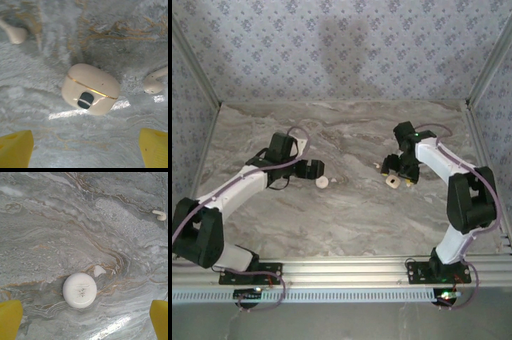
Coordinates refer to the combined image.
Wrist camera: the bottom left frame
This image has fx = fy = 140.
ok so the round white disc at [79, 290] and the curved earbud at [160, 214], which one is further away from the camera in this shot It would be the curved earbud.
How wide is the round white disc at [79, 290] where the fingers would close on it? Best guess: 48 millimetres.
